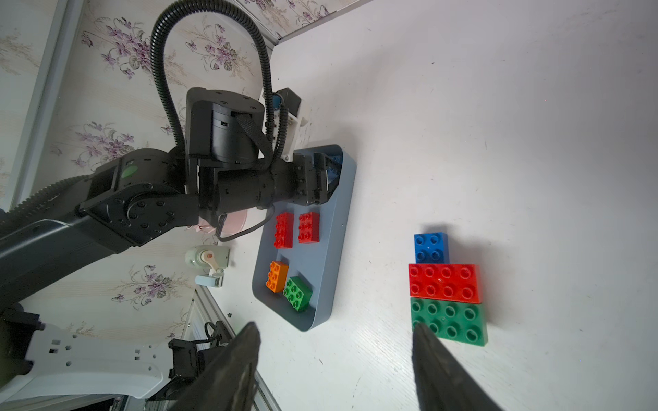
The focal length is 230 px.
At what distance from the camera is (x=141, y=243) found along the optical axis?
216 mm

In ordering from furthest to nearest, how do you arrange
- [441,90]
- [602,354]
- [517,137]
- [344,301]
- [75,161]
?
1. [75,161]
2. [344,301]
3. [441,90]
4. [517,137]
5. [602,354]

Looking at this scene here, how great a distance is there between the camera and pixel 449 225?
266 mm

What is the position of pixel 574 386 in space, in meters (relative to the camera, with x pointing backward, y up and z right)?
(-0.182, -0.135, 0.192)

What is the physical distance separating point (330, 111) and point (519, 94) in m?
0.297

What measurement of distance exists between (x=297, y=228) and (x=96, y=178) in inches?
11.55

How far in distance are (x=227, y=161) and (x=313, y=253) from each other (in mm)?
221

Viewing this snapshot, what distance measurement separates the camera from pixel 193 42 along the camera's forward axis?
0.622 metres

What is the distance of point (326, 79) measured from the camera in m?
0.484

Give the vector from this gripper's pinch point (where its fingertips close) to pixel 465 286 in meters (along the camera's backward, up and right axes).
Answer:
(-0.117, -0.020, 0.123)

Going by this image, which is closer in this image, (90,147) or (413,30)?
(413,30)

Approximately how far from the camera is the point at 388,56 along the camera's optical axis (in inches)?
15.00

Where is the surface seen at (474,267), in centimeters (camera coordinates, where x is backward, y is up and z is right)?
(-21.1, -5.4, 13.1)

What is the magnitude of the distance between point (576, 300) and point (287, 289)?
35.9 cm

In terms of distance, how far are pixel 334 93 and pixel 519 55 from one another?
29.1 centimetres

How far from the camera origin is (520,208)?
0.741 feet

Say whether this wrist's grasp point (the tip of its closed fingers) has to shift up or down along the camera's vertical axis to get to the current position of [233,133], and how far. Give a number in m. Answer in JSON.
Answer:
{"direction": "up", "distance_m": 0.117}

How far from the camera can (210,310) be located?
64.0 centimetres

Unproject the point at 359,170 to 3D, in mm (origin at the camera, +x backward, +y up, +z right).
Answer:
(-375, 52, 46)

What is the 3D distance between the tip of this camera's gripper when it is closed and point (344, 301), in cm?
26.5

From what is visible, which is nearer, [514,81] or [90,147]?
[514,81]

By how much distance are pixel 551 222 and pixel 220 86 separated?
2.594ft

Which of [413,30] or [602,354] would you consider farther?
[413,30]

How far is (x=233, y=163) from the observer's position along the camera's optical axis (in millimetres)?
247

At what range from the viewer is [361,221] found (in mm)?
352

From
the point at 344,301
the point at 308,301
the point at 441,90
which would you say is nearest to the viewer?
the point at 441,90

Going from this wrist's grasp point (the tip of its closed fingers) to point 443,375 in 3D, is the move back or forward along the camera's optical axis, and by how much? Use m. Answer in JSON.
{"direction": "back", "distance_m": 0.027}
